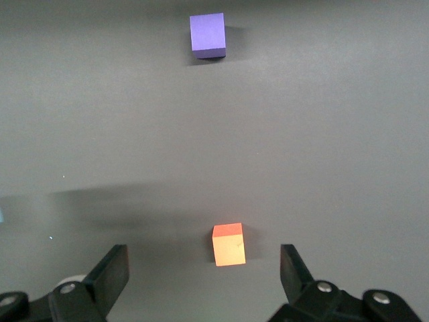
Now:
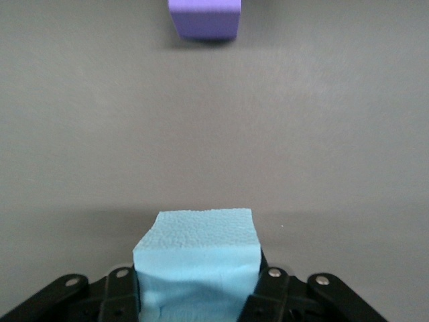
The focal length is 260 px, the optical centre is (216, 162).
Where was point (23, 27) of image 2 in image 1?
[116, 60]
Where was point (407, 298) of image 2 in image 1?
[327, 187]
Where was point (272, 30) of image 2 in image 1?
[244, 50]
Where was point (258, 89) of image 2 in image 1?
[239, 82]
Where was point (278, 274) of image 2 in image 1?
on the gripper
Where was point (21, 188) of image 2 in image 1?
[121, 144]
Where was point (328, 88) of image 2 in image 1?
[276, 78]
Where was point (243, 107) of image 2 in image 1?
[232, 92]
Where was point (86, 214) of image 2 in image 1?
[155, 155]
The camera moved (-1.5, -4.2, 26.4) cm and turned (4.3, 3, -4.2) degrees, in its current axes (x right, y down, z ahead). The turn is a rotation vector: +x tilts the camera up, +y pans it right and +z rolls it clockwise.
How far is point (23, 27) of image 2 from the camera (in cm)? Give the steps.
Match in image 1: (116, 60)
Lens distortion: small
Corrected for the turn = (116, 60) rotated by (-4.3, -3, 4.2) degrees = (110, 73)
Shift in x = 110 − 23 = 87 px
Pixels from centre = 110 − 216 = -106 px
Depth = (focal length × move right − pixels from centre × move ahead) / shift = (260 × (-1.5) − (-106) × 26.4) / 87 = (-390 − (-2798.4)) / 87 = 2408.4 / 87 = 27.7 cm
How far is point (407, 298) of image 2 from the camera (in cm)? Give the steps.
Match in image 1: (327, 187)
Lens distortion: small
Corrected for the turn = (327, 187) rotated by (-4.3, -3, 4.2) degrees = (310, 214)
Shift in x = 310 − 407 = -97 px
Pixels from centre = 310 − 216 = 94 px
Depth = (focal length × move right − pixels from centre × move ahead) / shift = (260 × (-1.5) − 94 × 26.4) / (-97) = (-390 − 2481.6) / (-97) = -2871.6 / (-97) = 29.6 cm
